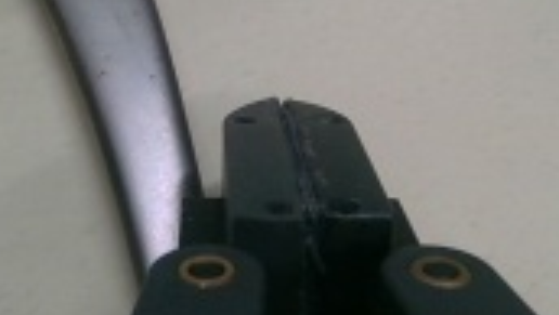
range to the grey metal utensil handle near x=112, y=56: 113 mm
viewer distance to the spot at pixel x=199, y=125: 116 mm
depth of the spot at pixel x=53, y=313: 98 mm
